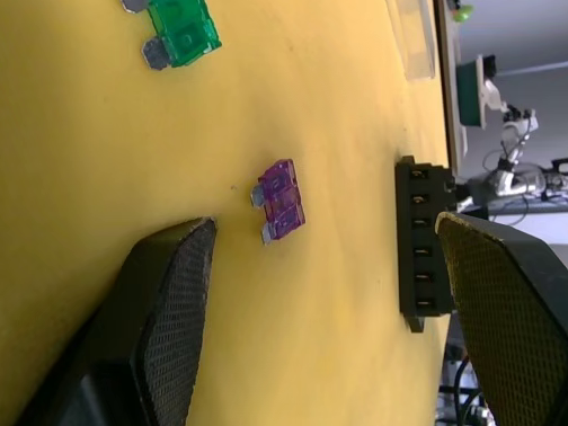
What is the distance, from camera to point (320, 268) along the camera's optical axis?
14.4cm

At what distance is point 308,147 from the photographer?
0.139 metres

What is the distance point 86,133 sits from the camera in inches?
2.50

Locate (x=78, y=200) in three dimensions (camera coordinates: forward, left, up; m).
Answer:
(0.063, 0.029, 0.002)

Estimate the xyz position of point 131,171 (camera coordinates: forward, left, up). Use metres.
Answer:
(0.071, 0.025, 0.007)

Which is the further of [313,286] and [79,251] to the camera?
[313,286]

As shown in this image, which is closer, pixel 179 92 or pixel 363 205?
pixel 179 92

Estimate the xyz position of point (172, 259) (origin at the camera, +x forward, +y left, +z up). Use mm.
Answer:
(65, 16, -7)

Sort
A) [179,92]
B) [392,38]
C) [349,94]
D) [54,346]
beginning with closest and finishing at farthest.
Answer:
1. [54,346]
2. [179,92]
3. [349,94]
4. [392,38]

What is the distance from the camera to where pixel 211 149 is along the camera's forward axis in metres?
0.091

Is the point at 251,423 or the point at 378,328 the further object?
the point at 378,328

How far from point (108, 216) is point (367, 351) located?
0.146m

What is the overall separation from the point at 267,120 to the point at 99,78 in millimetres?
54

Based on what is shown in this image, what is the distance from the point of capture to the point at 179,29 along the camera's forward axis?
78 mm

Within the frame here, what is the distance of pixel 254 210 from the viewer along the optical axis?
10.6 cm

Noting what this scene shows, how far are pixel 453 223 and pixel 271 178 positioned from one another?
0.044 meters

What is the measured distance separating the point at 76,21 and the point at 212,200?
4.2 cm

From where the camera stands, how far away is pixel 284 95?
12.5cm

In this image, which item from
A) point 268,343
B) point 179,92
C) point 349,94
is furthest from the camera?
point 349,94

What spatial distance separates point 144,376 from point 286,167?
71 mm

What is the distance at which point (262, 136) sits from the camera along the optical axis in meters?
0.110

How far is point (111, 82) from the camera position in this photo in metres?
0.068
